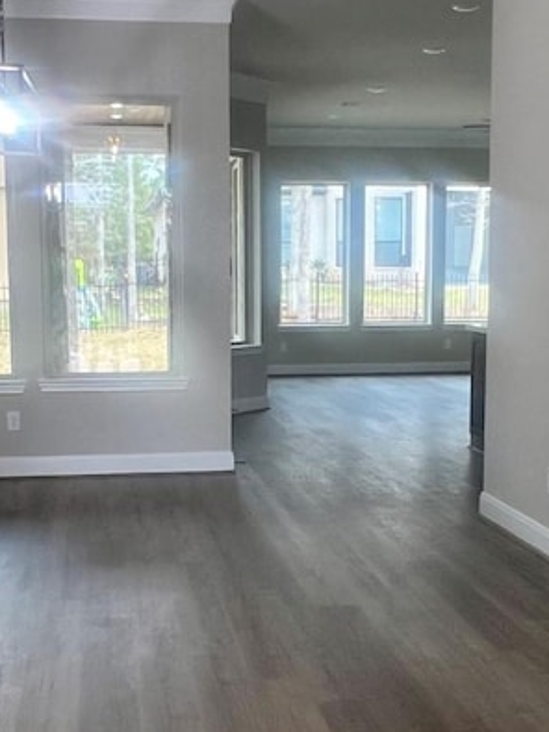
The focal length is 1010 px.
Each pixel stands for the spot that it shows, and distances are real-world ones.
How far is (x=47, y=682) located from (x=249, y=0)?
179 inches

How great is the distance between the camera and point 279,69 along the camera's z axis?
8.51 meters

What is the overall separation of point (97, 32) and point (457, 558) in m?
3.78

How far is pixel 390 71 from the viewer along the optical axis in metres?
8.51

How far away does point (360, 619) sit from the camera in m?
3.69

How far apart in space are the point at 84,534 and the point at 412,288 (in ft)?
27.0

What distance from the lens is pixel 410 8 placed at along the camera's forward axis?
6.41 meters

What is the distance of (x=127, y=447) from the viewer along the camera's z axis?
634cm

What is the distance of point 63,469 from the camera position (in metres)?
6.29

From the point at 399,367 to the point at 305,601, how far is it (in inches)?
341

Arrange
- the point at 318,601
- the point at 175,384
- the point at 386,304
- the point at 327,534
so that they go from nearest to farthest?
the point at 318,601
the point at 327,534
the point at 175,384
the point at 386,304

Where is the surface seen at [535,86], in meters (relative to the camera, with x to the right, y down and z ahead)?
(1.17, -1.25, 4.63)

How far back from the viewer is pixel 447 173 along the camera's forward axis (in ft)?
40.7

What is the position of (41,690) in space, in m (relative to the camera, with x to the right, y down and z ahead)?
(-0.71, 1.00, 3.06)

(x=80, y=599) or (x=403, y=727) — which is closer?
(x=403, y=727)

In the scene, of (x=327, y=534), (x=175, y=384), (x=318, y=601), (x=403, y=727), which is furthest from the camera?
(x=175, y=384)

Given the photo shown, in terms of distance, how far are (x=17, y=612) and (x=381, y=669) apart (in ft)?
4.65

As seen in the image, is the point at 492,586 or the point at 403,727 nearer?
the point at 403,727

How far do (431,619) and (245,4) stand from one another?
167 inches

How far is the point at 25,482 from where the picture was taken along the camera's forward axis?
6.12 m

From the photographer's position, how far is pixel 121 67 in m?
6.16

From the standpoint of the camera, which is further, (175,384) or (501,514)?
(175,384)

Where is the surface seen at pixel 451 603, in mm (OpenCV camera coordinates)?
(681, 916, 3871)
